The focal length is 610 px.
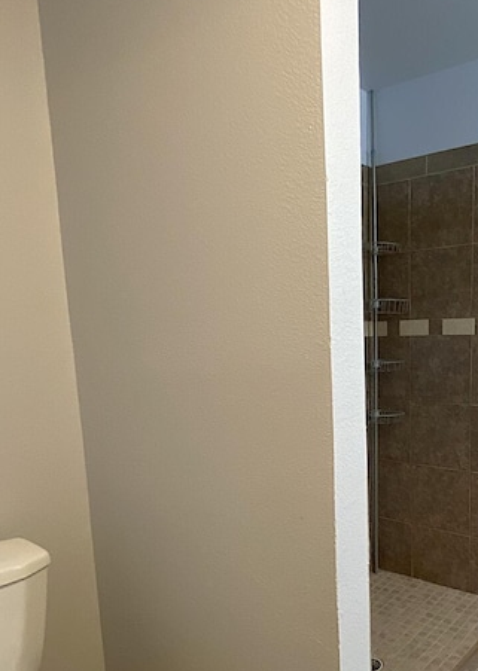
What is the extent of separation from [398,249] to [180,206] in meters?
1.63

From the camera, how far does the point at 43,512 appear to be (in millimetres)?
1806

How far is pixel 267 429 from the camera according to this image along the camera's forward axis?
133cm

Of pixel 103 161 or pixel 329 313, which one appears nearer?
pixel 329 313

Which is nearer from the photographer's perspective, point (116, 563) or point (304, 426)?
point (304, 426)

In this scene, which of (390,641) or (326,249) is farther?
(390,641)

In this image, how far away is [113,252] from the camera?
169 centimetres

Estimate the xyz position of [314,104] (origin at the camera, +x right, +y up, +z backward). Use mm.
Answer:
(147, 418, -1206)

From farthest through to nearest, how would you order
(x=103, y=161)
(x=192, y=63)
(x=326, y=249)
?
(x=103, y=161)
(x=192, y=63)
(x=326, y=249)

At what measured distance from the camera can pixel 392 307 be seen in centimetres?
289

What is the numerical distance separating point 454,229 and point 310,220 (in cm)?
166

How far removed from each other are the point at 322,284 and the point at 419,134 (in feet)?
6.17

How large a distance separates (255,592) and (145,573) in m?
0.44

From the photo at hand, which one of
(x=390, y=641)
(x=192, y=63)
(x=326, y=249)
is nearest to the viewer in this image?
(x=326, y=249)

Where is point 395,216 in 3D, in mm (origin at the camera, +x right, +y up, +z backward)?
(730, 535, -2877)

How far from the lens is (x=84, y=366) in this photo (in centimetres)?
185

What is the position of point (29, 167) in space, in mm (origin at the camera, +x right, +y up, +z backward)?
(-560, 439, -1837)

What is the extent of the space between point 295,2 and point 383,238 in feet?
5.92

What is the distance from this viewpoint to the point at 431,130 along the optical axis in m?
2.76

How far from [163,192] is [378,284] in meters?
1.65

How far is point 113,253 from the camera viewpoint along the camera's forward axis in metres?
1.69

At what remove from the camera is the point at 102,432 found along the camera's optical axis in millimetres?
1802

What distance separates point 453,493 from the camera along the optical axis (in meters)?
2.65
